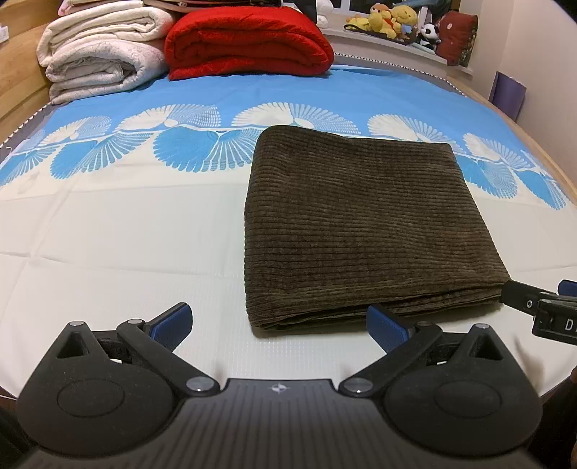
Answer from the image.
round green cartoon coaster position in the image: not in frame
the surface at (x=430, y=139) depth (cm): 54.3
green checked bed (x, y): not in view
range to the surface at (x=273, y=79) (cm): 72.4
